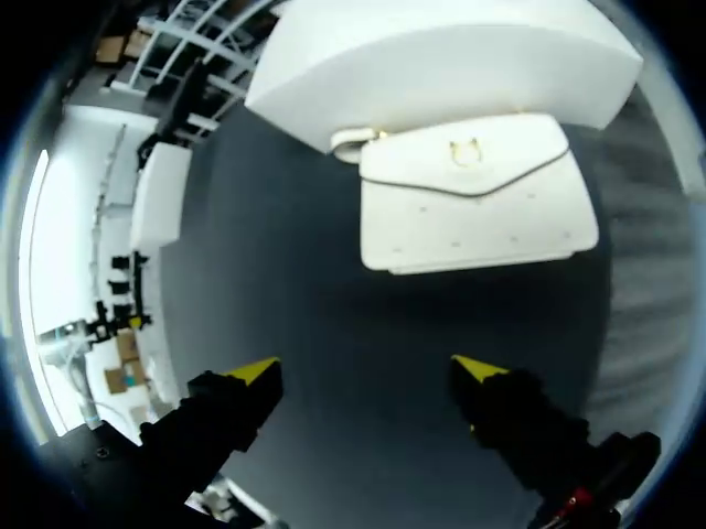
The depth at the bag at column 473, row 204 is 6.3 inches.
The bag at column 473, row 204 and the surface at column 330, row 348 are 9.2 inches apart.
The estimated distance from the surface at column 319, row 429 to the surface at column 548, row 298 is 14.0 inches.
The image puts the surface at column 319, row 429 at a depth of 12.0 inches.
